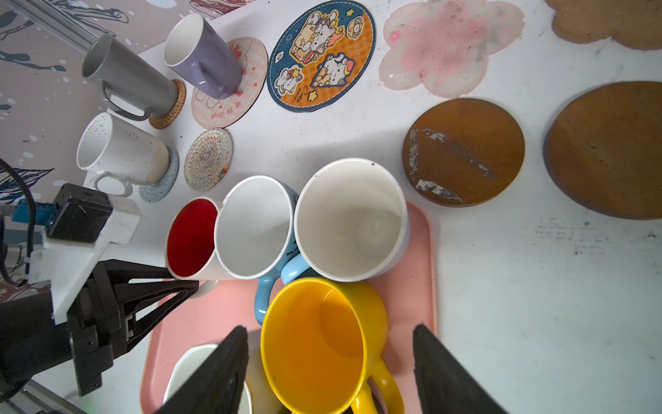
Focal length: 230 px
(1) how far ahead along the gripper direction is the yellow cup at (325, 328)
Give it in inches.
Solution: about 4.0 inches
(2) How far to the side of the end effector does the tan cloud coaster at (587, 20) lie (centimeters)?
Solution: right by 24.7 centimeters
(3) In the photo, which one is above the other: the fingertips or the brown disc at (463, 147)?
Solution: the brown disc at (463, 147)
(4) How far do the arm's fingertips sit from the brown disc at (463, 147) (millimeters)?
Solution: about 221 millimeters
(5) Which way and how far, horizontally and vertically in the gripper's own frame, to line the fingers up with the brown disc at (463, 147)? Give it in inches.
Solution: right by 5.3 inches / up by 1.2 inches
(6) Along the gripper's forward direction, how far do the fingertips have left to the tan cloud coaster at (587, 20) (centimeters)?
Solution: about 21.3 centimeters
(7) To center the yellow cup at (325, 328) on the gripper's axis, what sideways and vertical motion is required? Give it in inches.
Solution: left by 0.2 inches / down by 5.2 inches
